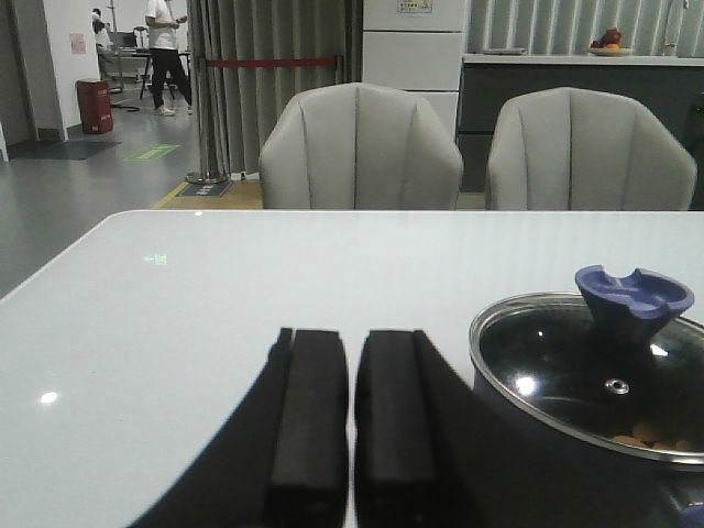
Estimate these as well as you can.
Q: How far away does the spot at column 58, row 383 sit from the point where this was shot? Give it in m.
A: The depth is 0.44 m.
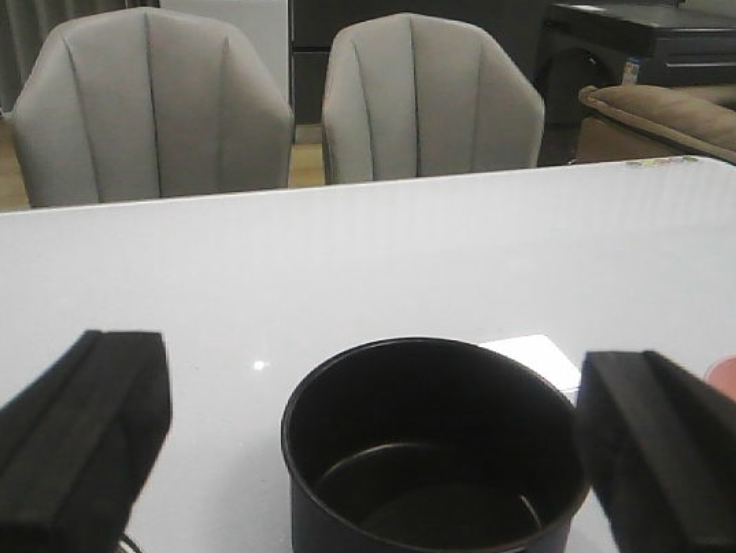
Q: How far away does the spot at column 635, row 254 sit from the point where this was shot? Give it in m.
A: The depth is 0.78 m.
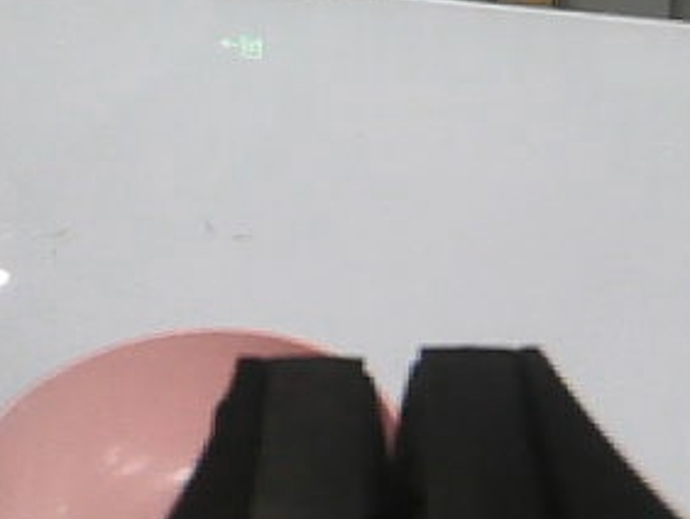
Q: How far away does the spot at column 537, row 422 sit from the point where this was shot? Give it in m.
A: The depth is 0.10 m.
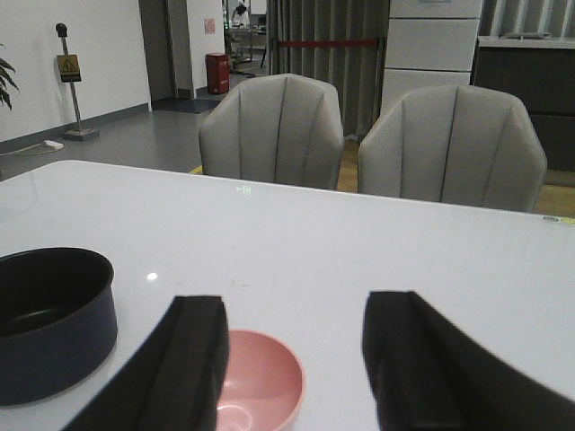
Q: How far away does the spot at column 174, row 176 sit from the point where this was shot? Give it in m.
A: The depth is 1.02 m.
